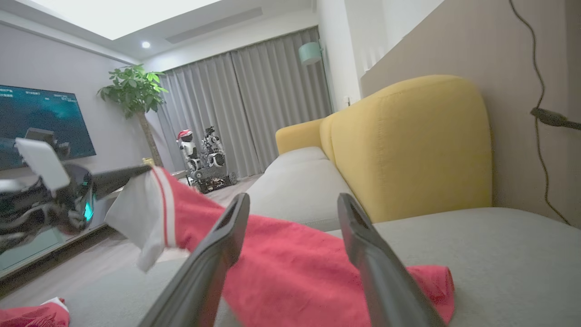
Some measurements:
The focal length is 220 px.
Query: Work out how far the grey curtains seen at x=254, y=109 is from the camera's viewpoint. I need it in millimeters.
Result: Looks like 3764 mm.
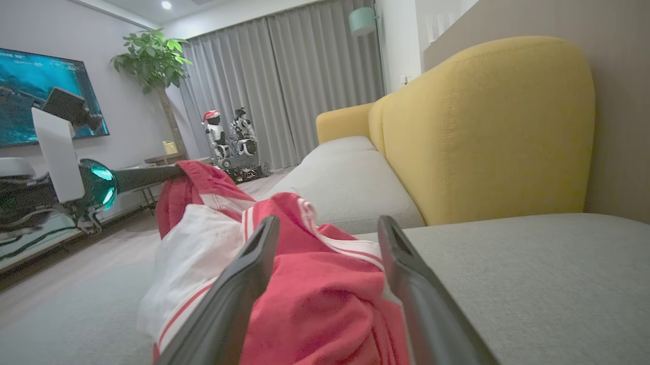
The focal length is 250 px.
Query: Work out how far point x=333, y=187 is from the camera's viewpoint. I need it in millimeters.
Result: Looks like 823 mm.
